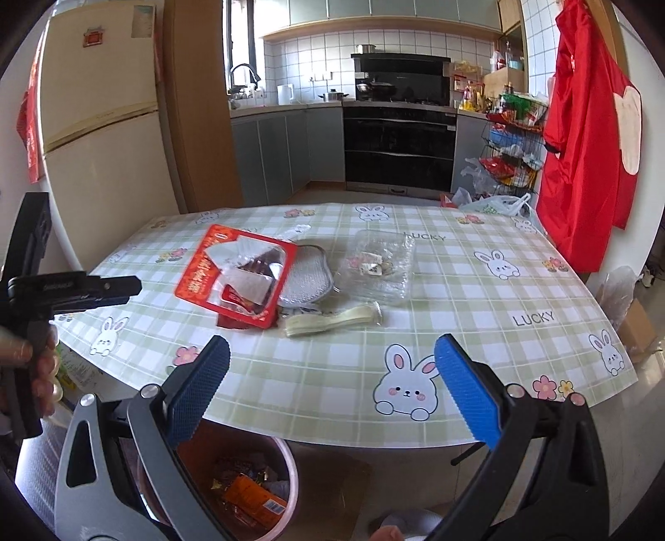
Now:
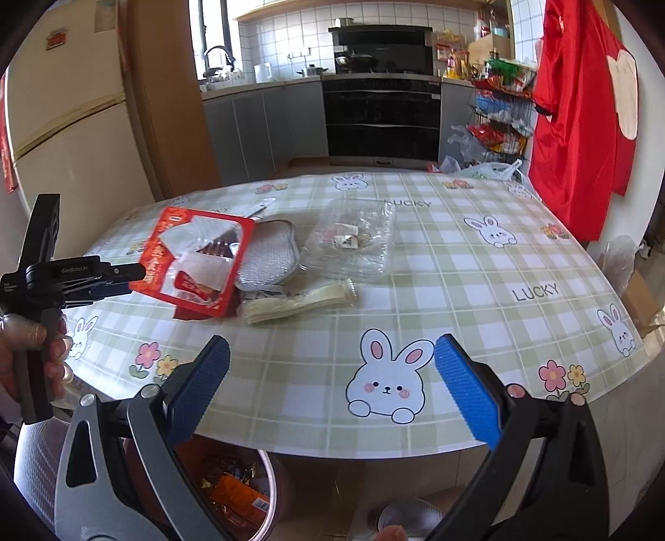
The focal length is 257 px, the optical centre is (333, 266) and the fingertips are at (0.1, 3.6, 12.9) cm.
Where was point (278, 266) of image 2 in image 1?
[314, 287]
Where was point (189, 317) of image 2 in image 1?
[231, 326]
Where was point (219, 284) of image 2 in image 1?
[259, 298]
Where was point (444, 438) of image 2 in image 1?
[453, 434]
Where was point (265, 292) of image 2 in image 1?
[302, 309]
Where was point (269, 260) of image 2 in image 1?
[306, 281]
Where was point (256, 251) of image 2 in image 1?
[293, 272]
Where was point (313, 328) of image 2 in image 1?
[345, 341]
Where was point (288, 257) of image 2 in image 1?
[323, 279]
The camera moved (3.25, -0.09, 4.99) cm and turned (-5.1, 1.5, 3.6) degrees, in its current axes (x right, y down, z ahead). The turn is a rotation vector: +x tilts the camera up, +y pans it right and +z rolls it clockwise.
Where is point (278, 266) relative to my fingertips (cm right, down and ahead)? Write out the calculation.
Same point in image 1: (314, 287)
Lens distortion: small
Corrected for the turn = (314, 287) rotated by (5.1, -1.5, -3.6) degrees = (308, 265)
Shift in x = 308 - 278 = 30 px
Pixels from centre = 308 - 333 = -25 px
Depth = (focal length · move right - pixels from centre · move ahead) / shift = (257 · 3.25 - (-25) · 4.99) / 30 = (835.25 - (-124.75)) / 30 = 960 / 30 = 32.0 cm
Right of the camera = (x - centre x) · depth / focal length = (278 - 333) · 32.0 / 257 = -6.8 cm
Down from the camera = (y - centre y) · depth / focal length = (266 - 266) · 32.0 / 257 = 0.0 cm
From the fingertips = (right, down, depth) - fingertips = (-6.8, 0.0, 32.0) - (0.1, 3.6, 12.9) = (-6.9, -3.6, 19.1) cm
Is that point where the fingertips would close? no
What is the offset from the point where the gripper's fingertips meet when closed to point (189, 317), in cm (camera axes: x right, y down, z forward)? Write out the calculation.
Same point in image 1: (231, 326)
Lens distortion: too large to triangulate
Depth ≈ 26.3 cm
Right of the camera ≈ -16.8 cm
Down from the camera ≈ 6.0 cm
From the fingertips = (right, down, depth) - fingertips = (-16.8, 6.0, 26.3) - (0.1, 3.6, 12.9) = (-16.9, 2.4, 13.4) cm
Is that point where the fingertips would close? no
